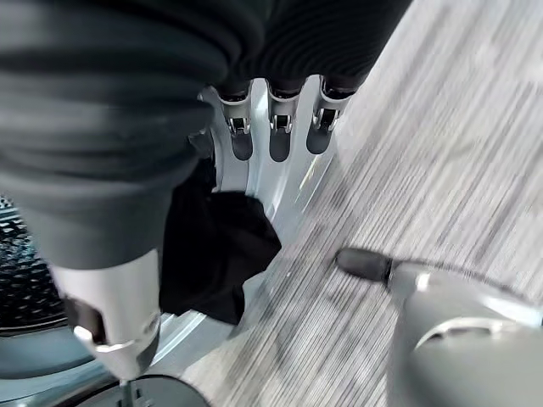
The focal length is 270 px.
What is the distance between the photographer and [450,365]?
123 millimetres

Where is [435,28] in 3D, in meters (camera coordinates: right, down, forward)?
(0.370, -0.393, 0.557)

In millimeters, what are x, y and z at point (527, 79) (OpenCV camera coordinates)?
(508, -259, 496)

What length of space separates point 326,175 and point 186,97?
56.9 centimetres

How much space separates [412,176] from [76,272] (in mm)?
603

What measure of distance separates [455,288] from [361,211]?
383 millimetres

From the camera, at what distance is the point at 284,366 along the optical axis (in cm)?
58.9

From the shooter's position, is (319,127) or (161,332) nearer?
(319,127)

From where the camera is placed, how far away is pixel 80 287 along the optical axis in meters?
0.07

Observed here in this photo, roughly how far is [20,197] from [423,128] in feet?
2.12

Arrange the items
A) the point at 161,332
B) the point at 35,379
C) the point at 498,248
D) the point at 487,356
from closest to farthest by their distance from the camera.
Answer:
the point at 487,356, the point at 35,379, the point at 161,332, the point at 498,248

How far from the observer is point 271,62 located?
0.08 meters

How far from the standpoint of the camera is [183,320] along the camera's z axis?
38.9 cm

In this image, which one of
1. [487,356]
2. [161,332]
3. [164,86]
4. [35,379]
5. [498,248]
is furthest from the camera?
[498,248]

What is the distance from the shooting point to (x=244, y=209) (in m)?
0.35

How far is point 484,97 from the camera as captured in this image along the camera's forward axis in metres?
0.52

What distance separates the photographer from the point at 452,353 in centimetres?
12.8

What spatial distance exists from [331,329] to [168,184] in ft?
1.92

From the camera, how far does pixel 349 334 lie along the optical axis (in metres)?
0.56

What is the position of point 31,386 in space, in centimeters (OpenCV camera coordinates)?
(-20.6, 15.5, 23.8)

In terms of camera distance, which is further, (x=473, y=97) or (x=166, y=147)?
(x=473, y=97)

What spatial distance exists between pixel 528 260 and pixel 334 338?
1.248 feet

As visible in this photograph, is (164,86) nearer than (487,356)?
Yes
